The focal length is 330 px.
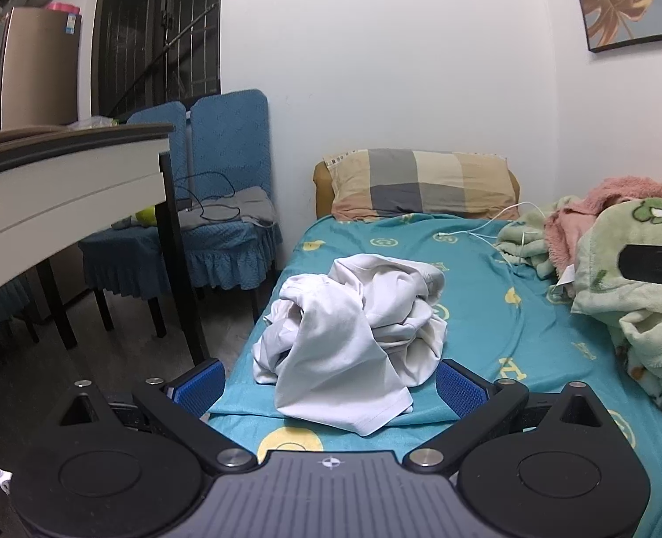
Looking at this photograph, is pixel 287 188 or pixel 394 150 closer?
pixel 394 150

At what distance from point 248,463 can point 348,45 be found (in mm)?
1486

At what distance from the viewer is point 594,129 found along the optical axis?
90.0 centimetres

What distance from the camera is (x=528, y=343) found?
43.1 cm

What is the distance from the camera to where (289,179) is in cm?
140.6

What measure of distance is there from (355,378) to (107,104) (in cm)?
203.6

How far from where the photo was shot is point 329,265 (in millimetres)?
743

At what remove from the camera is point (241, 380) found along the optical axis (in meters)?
0.418

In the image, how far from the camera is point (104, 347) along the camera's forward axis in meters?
1.106

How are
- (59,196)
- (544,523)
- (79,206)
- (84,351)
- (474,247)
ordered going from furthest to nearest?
(84,351), (474,247), (79,206), (59,196), (544,523)

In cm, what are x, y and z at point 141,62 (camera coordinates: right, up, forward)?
(-103.5, 115.2, 131.1)

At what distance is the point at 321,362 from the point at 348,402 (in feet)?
0.201

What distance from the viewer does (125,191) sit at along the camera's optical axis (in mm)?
587

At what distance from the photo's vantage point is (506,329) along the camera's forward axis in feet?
1.531

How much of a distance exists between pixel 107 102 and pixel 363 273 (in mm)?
1972

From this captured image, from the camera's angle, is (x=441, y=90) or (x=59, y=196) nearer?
(x=59, y=196)

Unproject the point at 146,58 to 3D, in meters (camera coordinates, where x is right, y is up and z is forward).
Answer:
(-0.984, 1.142, 1.281)
